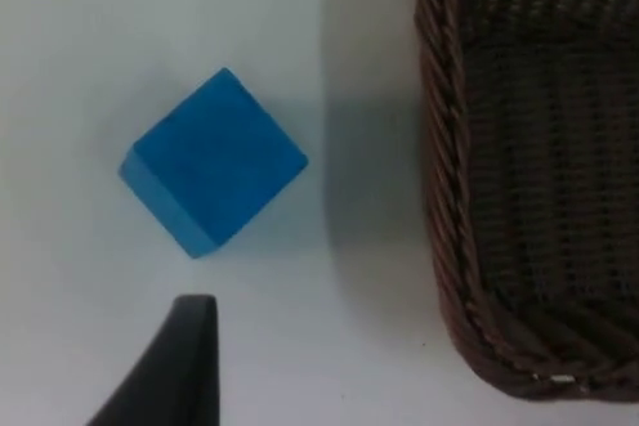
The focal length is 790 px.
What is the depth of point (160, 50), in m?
0.349
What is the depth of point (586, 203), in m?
0.366
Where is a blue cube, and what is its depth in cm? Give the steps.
Location: (215, 161)
Edges: (167, 114), (256, 215)
Size in pixels = sqrt((256 - 167)^2 + (215 - 114)^2) = 135 px
Physical size ≈ 4.9 cm
Depth = focal length * physical size / size in pixels = 790 * 4.9 / 135 = 28.7 cm
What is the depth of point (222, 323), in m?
0.325
